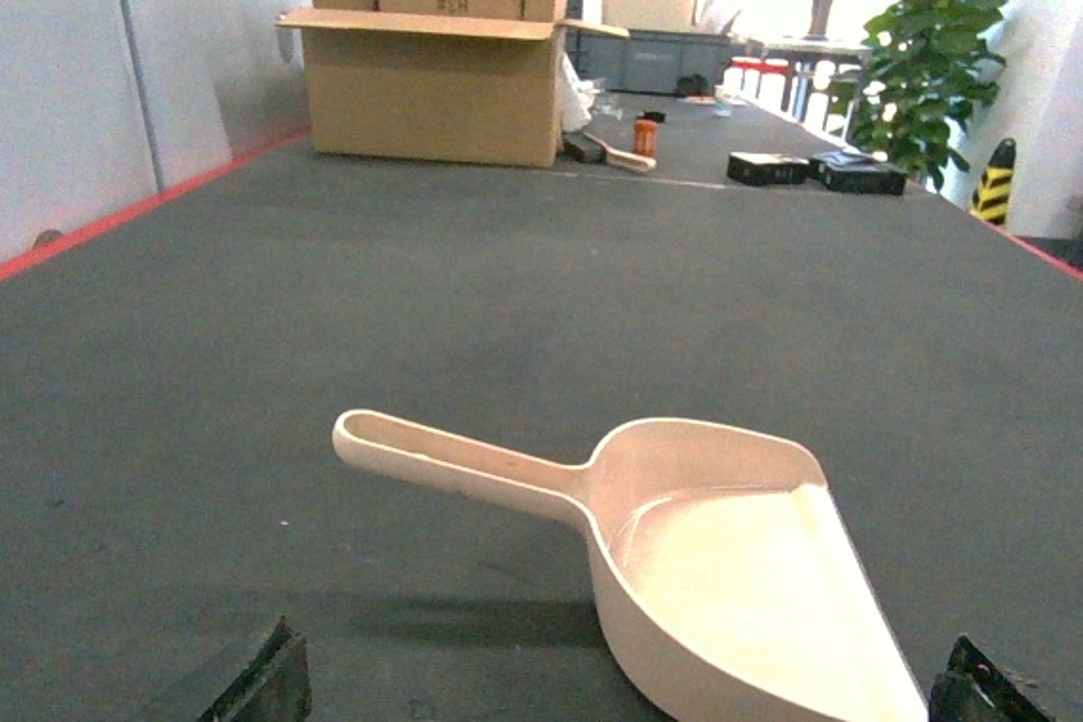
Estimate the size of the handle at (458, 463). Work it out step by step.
Actual size ≈ 12.7 cm
Opposite edges: (333, 431), (578, 495)
Size in pixels = √((578 − 333)² + (495 − 431)²) = 253 px
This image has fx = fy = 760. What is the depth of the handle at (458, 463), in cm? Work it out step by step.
Depth = focal length × actual size ÷ size in pixels = 760 × 12.7 ÷ 253 = 38.2 cm
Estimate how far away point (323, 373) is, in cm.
64.3
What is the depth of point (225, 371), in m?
0.64
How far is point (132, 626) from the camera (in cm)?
37.7
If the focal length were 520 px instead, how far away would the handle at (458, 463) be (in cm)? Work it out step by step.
Depth = focal length × actual size ÷ size in pixels = 520 × 12.7 ÷ 253 = 26.1 cm
